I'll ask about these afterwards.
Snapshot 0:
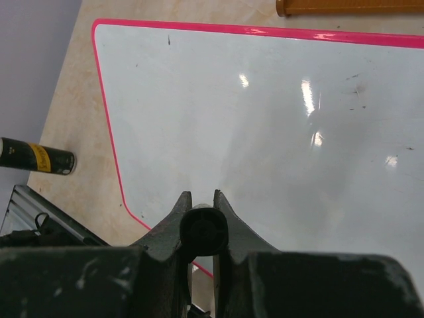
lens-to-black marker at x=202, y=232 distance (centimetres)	8
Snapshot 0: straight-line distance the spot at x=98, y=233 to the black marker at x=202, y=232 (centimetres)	50
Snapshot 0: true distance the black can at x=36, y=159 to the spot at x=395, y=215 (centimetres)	59
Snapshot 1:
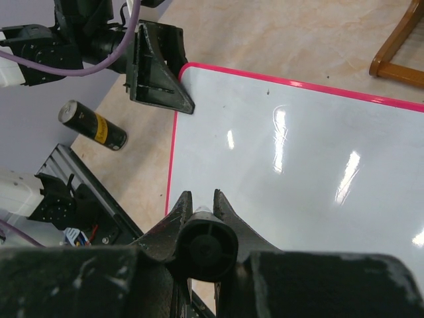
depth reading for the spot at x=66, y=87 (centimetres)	72
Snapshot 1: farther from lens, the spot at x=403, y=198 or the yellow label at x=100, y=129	yellow label at x=100, y=129
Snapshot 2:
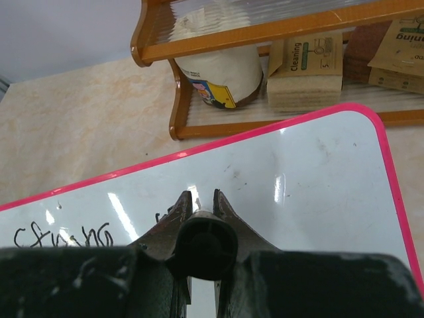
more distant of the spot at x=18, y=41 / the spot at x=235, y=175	spot at x=18, y=41
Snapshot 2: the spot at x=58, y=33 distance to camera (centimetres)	62
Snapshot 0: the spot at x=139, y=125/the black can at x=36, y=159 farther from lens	black can at x=36, y=159
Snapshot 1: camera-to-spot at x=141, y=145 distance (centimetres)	60
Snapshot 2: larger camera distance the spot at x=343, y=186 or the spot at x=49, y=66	spot at x=49, y=66
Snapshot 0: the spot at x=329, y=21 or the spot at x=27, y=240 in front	spot at x=329, y=21
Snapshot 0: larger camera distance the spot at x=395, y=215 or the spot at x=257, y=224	spot at x=257, y=224
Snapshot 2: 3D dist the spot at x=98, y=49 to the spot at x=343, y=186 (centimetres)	67
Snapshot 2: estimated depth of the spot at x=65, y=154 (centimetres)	56
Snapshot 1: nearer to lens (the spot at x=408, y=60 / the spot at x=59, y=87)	spot at x=408, y=60
